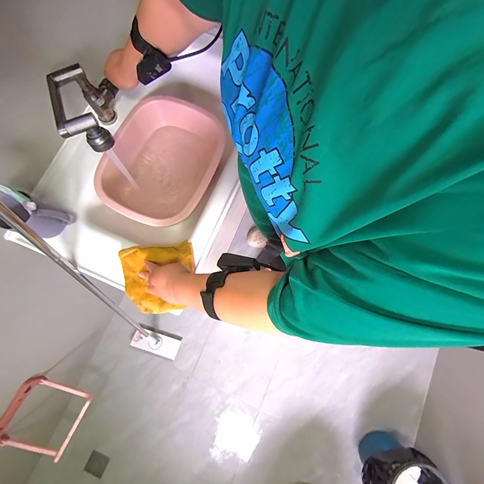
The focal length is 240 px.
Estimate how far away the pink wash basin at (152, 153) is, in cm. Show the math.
Endpoints: (192, 103), (129, 218)
True size ≈ 37.7 cm
Size in the image = sqrt((192 - 129)^2 + (218 - 103)^2) = 131 px
Distance from the camera = focal length * true size / size in the image = 240 * 37.7 / 131 = 69.1 cm
